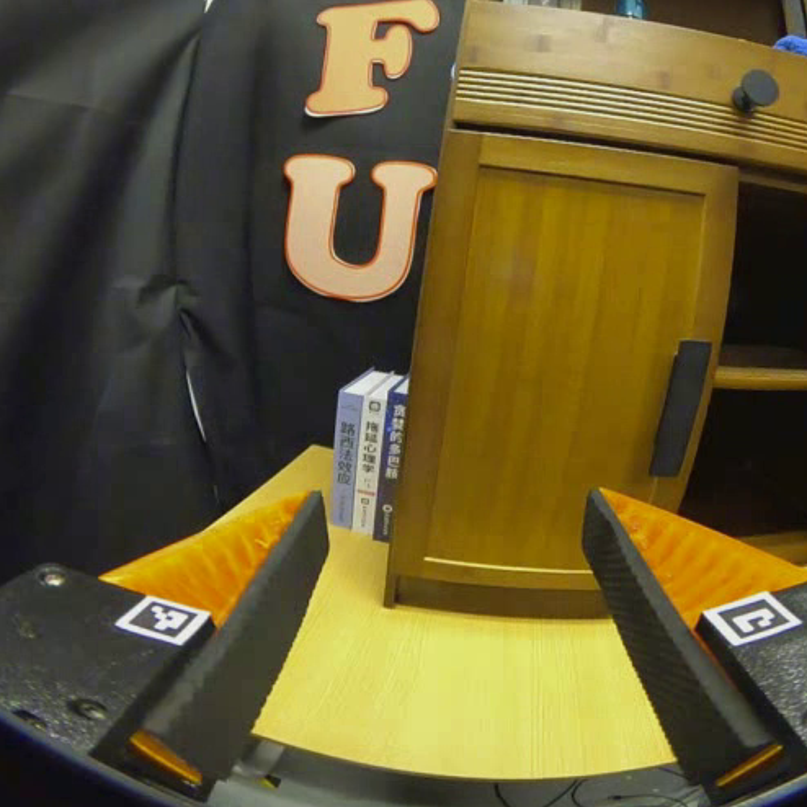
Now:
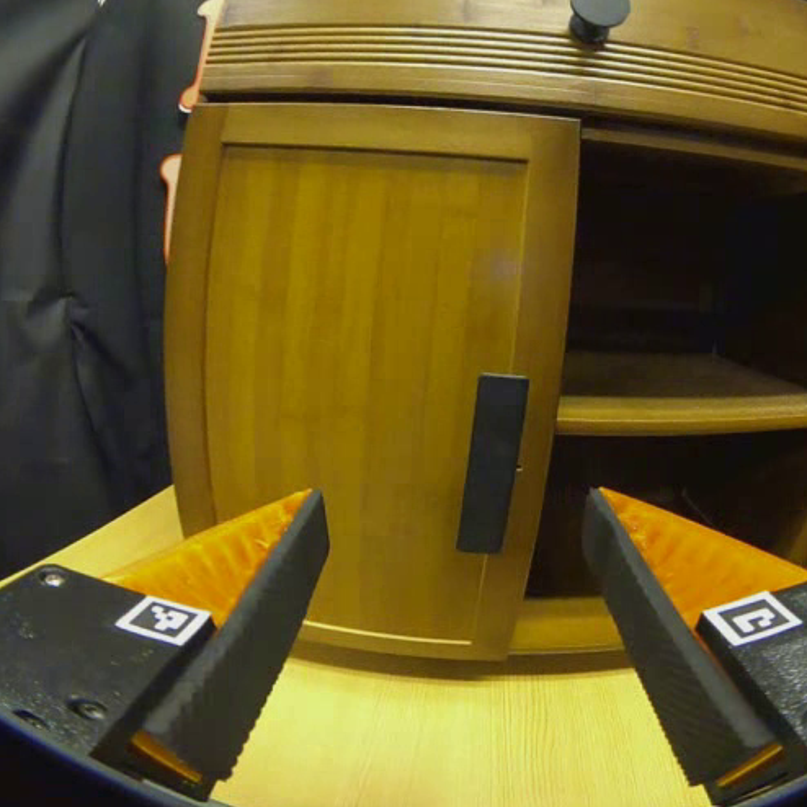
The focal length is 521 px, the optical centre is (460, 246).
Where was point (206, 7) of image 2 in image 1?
[326, 16]
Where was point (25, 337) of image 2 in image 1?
[135, 323]
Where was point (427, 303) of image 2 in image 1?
[636, 292]
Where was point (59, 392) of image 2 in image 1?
[163, 376]
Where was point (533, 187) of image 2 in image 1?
[708, 213]
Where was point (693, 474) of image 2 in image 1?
[758, 450]
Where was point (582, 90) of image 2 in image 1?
[739, 147]
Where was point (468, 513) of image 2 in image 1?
[659, 447]
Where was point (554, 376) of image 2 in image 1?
[715, 346]
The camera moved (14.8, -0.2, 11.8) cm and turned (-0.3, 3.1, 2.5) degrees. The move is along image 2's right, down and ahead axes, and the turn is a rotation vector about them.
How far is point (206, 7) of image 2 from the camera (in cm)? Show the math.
In image 1: (326, 16)
Lens distortion: too large to triangulate
Depth ~ 88.4 cm
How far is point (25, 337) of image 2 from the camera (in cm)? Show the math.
In image 1: (135, 323)
Lens distortion: too large to triangulate
Depth ~ 72.6 cm
